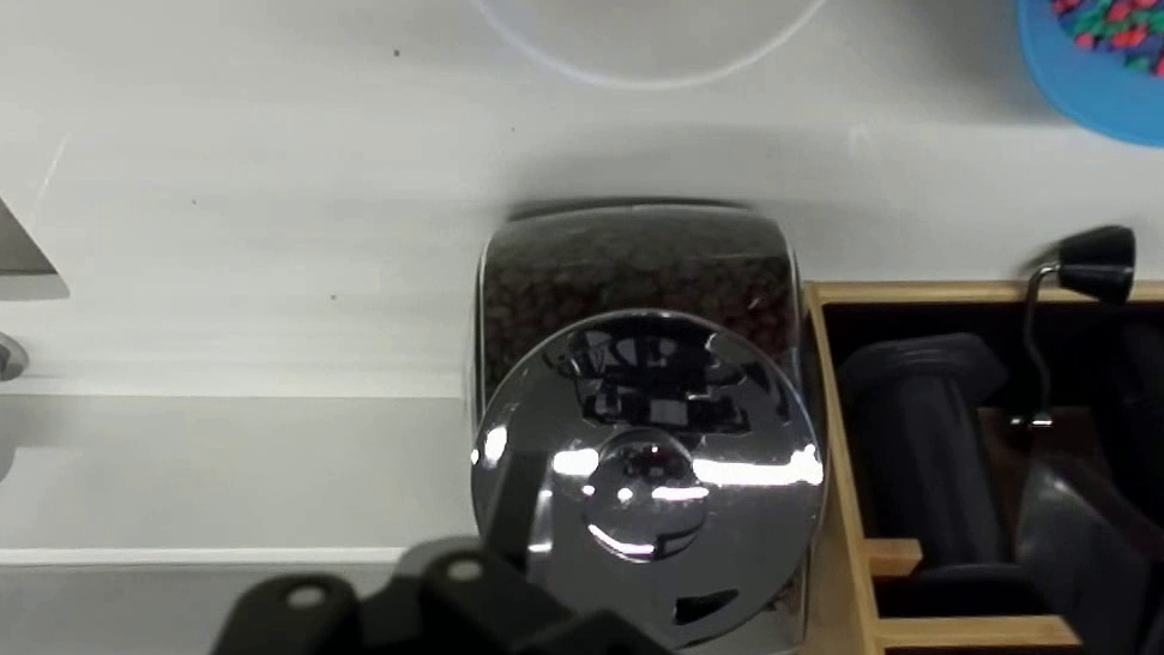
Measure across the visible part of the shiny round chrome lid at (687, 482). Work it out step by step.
Physical span ≈ 12.6 cm
Edges: (489, 406), (815, 531)
Apparent span = √((815 - 489)² + (531 - 406)²) = 349 px
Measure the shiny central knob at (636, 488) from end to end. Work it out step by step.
Physical span ≈ 4.6 cm
Edges: (611, 439), (671, 556)
Apparent span = √((671 - 611)² + (556 - 439)²) = 131 px
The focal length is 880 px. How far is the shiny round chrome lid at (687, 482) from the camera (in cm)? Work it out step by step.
Depth = focal length · physical span / apparent span = 880 · 12.6 / 349 = 31.8 cm
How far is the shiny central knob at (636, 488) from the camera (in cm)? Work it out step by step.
Depth = focal length · physical span / apparent span = 880 · 4.6 / 131 = 30.9 cm
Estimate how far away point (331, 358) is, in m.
0.52
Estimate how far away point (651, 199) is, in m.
0.41
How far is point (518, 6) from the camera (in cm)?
32.9
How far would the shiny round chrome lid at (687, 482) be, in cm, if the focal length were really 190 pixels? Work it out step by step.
Depth = focal length · physical span / apparent span = 190 · 12.6 / 349 = 6.9 cm
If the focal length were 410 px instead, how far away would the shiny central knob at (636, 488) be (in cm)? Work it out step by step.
Depth = focal length · physical span / apparent span = 410 · 4.6 / 131 = 14.4 cm
